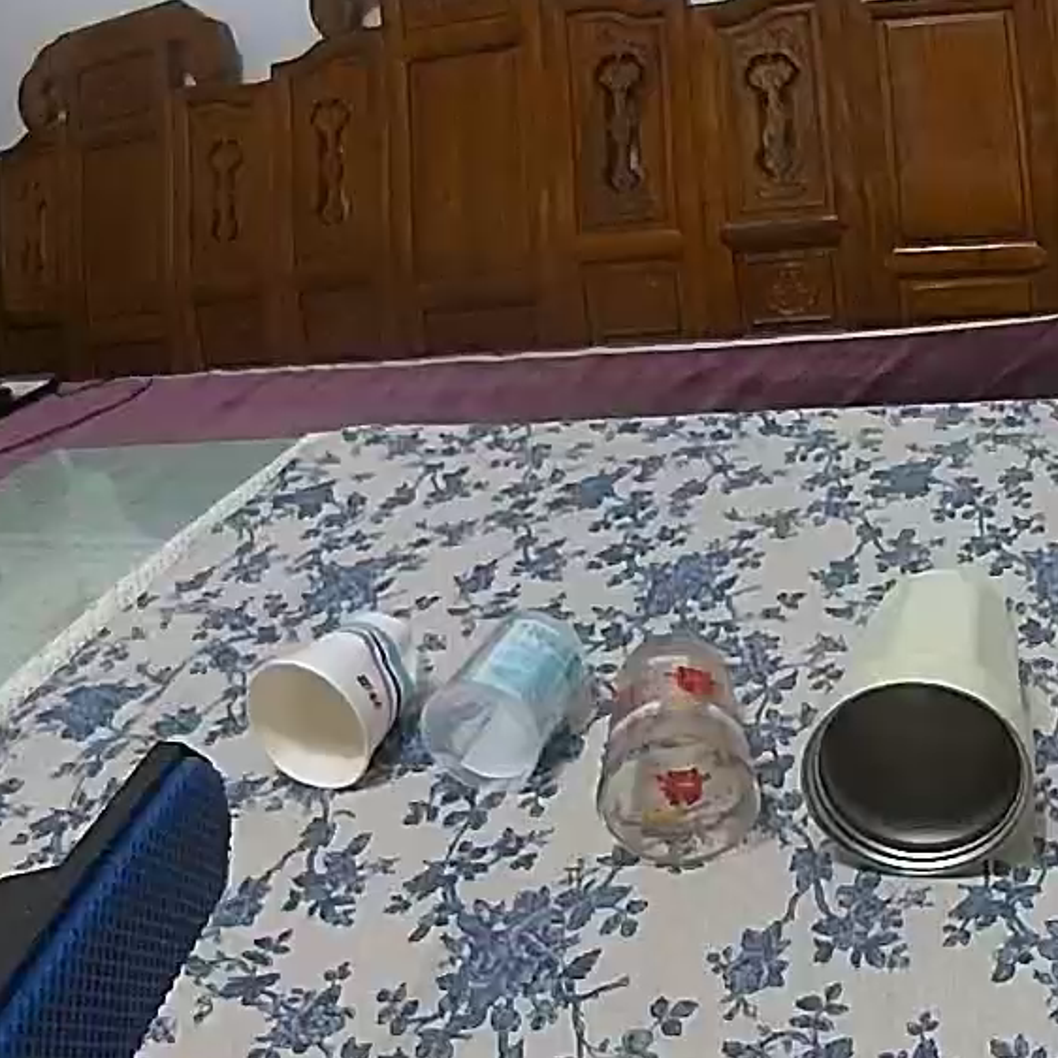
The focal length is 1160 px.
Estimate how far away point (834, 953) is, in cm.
40.6
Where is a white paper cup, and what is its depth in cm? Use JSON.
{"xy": [330, 699], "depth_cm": 53.0}
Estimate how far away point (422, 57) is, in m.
1.69
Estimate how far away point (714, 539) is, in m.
0.75
